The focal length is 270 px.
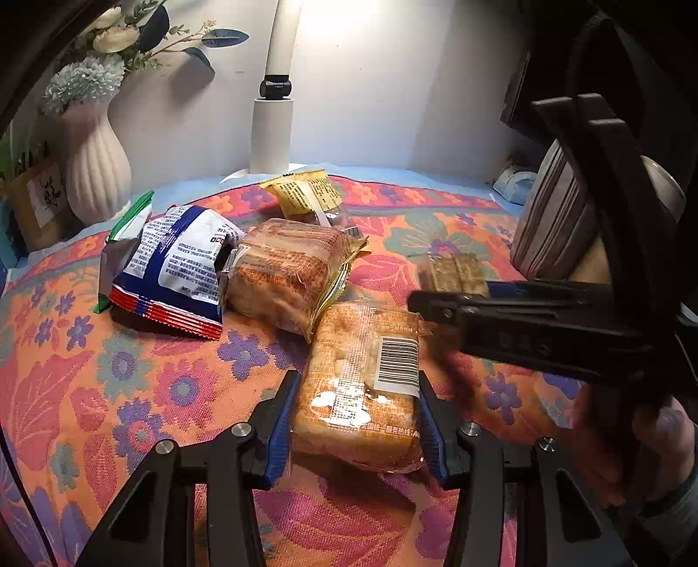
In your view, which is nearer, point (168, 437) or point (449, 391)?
point (168, 437)

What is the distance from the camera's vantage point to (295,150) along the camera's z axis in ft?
1.125

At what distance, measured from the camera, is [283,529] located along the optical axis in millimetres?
86

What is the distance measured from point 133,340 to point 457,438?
0.182 metres

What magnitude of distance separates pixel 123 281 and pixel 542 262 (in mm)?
349

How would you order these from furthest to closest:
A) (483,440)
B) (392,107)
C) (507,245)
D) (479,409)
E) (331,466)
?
(392,107) > (507,245) > (479,409) > (331,466) > (483,440)

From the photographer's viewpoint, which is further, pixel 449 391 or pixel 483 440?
pixel 449 391

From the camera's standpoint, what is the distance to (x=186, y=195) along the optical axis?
276 mm

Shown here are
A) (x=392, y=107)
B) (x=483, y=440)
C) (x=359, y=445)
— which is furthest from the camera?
(x=392, y=107)

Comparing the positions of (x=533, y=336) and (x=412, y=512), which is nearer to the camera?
(x=533, y=336)

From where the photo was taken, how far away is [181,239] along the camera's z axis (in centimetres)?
13.8

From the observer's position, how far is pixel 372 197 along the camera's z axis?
0.272 meters

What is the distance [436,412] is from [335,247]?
10.3cm

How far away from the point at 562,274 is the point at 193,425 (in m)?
0.334

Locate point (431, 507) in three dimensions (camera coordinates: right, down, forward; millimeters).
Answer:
(39, 97, 101)

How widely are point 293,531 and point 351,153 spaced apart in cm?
45.7

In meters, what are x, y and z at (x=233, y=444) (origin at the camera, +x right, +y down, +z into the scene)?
(-0.034, 0.040, 0.066)

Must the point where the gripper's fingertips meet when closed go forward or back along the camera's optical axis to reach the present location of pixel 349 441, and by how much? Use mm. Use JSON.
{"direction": "back", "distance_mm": 43}

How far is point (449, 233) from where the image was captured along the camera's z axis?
271mm

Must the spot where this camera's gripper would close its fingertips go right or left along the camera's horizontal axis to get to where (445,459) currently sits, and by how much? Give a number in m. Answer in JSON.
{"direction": "right", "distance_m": 0.027}

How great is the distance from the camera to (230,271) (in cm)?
14.2

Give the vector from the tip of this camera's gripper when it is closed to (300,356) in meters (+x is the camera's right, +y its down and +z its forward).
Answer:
(-0.028, -0.008, 0.019)

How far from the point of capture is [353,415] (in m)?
0.092

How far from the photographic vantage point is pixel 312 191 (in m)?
0.199

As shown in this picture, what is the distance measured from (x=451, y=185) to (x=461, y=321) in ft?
1.411

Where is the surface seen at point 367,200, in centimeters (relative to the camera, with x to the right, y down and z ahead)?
(1.8, -11.3, 26.7)

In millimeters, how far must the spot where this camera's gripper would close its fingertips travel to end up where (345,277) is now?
61
